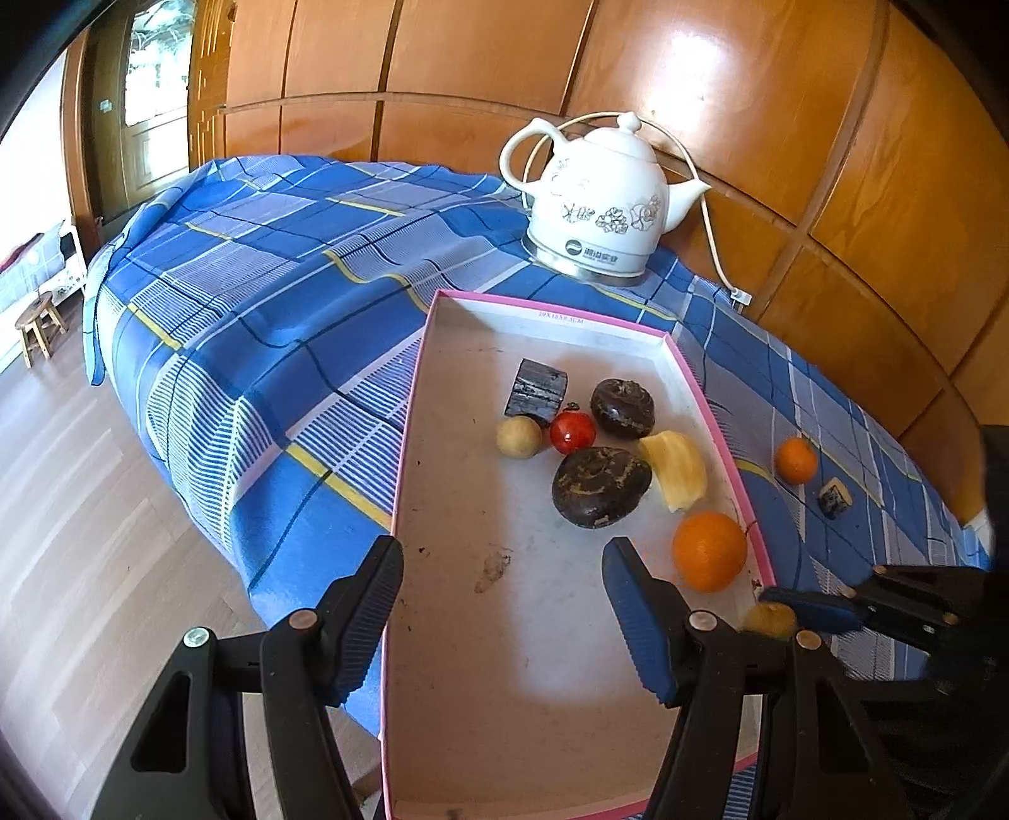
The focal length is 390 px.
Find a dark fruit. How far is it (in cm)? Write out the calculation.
Location: (600, 485)
Edge pixels: (575, 525), (619, 449)
Apparent span = sqrt((619 - 575)**2 + (525 - 449)**2) = 88 px
Actual span ~ 4.2 cm
Distance from the camera = focal length * actual span / apparent span = 390 * 4.2 / 88 = 18.6 cm
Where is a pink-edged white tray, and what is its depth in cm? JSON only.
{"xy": [516, 707], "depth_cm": 13.2}
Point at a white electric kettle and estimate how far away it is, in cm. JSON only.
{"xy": [604, 206], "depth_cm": 32.4}
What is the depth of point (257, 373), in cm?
21.8
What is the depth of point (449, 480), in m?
0.196
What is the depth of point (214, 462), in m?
0.174
